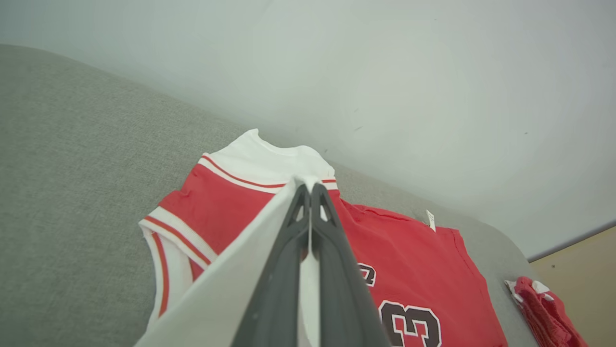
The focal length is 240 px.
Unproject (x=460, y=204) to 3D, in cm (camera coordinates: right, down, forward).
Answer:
(47.2, 11.7, 71.2)

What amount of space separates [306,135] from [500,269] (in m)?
0.46

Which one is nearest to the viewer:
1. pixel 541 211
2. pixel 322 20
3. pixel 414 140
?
pixel 322 20

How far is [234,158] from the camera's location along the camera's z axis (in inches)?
9.58

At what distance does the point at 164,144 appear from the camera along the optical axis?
0.752ft

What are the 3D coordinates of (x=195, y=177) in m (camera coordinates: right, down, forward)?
(-0.095, 0.010, 0.200)

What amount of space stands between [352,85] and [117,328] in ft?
1.44

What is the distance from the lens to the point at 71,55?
379 mm

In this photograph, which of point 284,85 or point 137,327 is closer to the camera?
point 137,327

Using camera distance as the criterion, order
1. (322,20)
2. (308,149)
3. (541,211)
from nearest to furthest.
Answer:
1. (308,149)
2. (322,20)
3. (541,211)

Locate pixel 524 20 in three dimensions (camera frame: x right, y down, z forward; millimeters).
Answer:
(356, -237, 360)

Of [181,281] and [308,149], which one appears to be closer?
[181,281]

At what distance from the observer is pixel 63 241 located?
0.14m

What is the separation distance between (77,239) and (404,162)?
58.9 centimetres

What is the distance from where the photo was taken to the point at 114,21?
0.35m

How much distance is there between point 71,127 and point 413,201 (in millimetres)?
480

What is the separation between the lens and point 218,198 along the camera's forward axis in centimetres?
20.3

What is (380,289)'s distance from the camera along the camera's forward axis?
9.31 inches

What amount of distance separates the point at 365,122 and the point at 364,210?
0.24 m

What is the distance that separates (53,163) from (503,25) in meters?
0.60

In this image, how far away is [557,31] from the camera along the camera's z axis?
369mm

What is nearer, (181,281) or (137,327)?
(137,327)
